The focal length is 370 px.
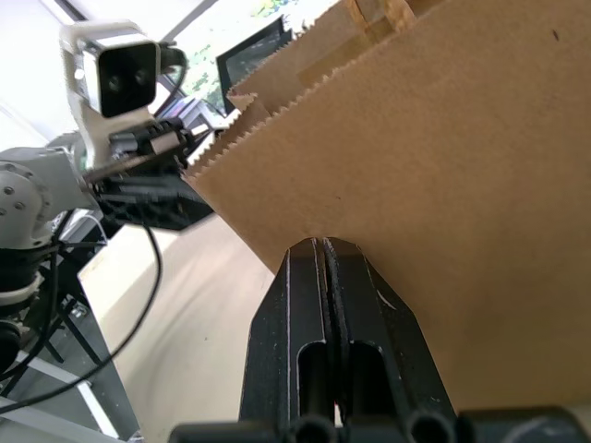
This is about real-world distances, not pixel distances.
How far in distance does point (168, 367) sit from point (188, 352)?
22mm

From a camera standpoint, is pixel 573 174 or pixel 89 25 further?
pixel 89 25

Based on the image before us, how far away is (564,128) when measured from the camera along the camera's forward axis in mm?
75

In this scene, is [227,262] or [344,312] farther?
[227,262]

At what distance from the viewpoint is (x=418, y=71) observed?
7.3cm

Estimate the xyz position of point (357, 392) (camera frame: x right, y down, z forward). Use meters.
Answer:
(0.011, 0.029, 0.062)

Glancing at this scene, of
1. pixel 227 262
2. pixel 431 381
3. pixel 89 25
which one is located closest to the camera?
pixel 431 381

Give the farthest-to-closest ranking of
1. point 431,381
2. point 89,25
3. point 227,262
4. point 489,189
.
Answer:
point 227,262
point 89,25
point 489,189
point 431,381

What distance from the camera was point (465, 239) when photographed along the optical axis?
3.50 inches

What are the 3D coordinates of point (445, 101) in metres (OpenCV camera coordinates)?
(0.032, -0.025, 0.075)

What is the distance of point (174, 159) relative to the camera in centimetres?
20.8

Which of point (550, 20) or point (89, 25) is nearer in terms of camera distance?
point (550, 20)

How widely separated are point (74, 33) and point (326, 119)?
0.160m

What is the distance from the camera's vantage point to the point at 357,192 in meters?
0.088

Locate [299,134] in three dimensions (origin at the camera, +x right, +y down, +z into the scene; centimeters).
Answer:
(0.2, -2.0, 8.4)

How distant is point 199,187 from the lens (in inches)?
3.70

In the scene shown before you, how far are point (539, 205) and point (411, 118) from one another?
36mm

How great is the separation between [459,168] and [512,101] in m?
0.016

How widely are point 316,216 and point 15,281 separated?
0.282 meters

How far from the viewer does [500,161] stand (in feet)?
0.258

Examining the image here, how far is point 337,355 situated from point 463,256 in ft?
0.152

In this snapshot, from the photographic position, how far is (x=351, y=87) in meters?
0.077

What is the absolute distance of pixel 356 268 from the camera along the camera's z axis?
0.076 metres
